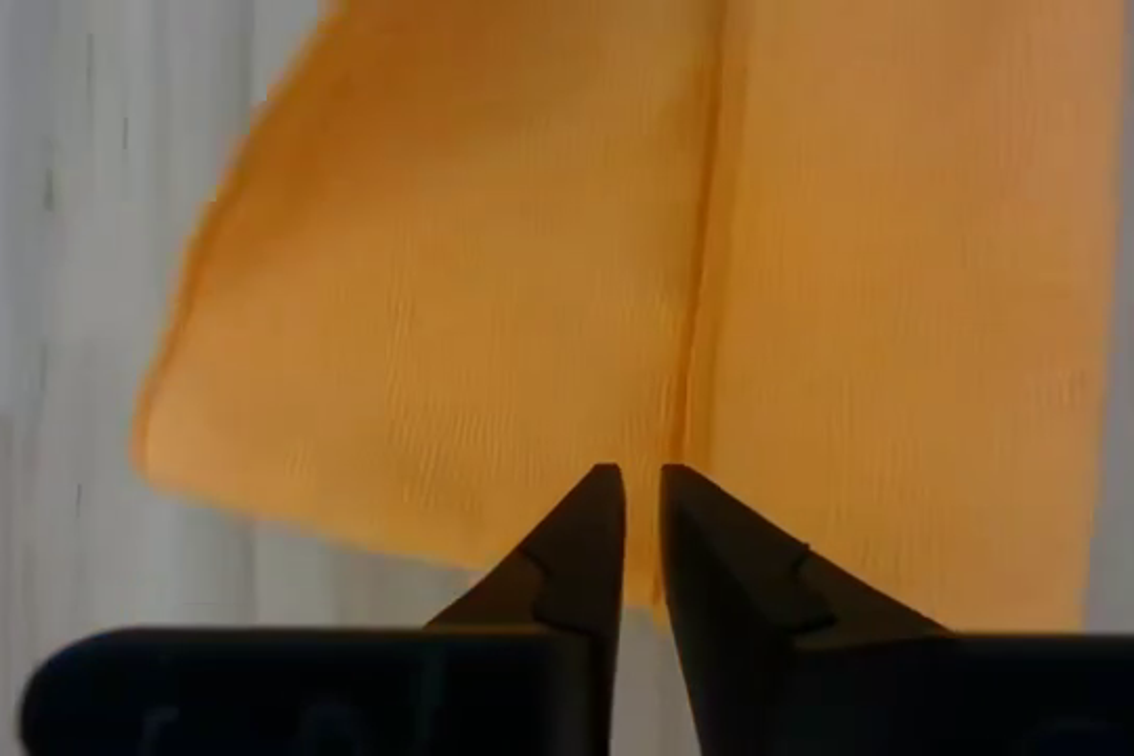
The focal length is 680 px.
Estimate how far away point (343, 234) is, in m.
0.171
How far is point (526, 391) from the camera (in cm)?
16.2
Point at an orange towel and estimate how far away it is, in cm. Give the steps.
Pixel: (639, 232)
Opposite edges: (192, 251), (1103, 318)
Span in the image = √((1103 − 192)² + (318 − 251)²) = 913 px
Actual span ≈ 22.3 cm
Distance from the camera = focal length × actual span ÷ span in the image = 680 × 22.3 ÷ 913 = 16.6 cm
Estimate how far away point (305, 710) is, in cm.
3.5
